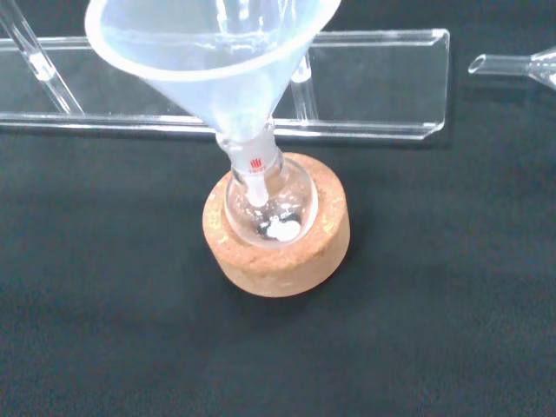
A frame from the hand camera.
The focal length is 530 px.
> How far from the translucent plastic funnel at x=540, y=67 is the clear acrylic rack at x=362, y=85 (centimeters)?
A string stretched from the clear acrylic rack at x=362, y=85 to the translucent plastic funnel at x=540, y=67 would measure 11.0 centimetres.
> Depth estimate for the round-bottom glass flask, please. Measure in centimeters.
From the viewpoint of this photo, the round-bottom glass flask is 26.6 centimetres away.
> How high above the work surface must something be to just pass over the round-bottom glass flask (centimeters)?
Measured up from the work surface, the highest point of the round-bottom glass flask is at 8.4 centimetres.
